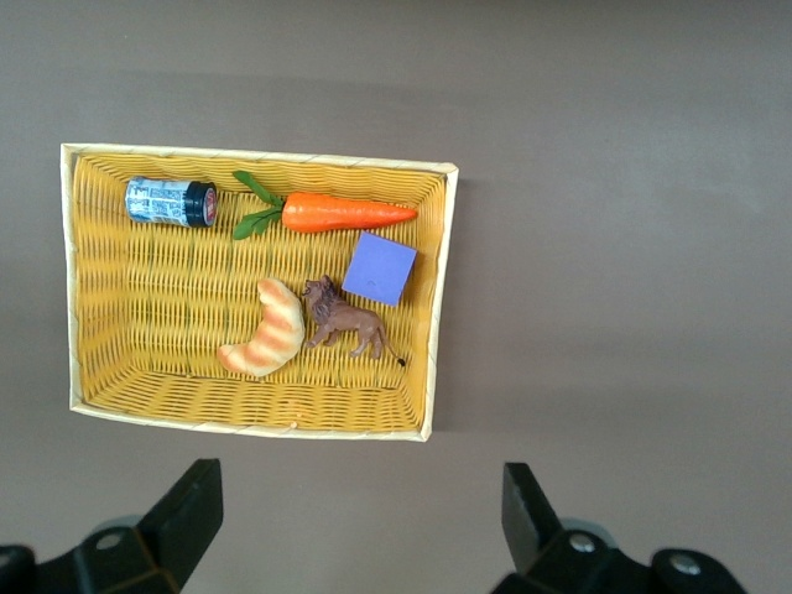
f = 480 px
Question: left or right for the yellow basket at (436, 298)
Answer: right

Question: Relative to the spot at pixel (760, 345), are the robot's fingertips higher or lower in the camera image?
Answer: lower

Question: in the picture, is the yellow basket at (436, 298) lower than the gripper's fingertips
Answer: no

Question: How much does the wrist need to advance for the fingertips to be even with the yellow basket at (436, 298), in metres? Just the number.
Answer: 0.328

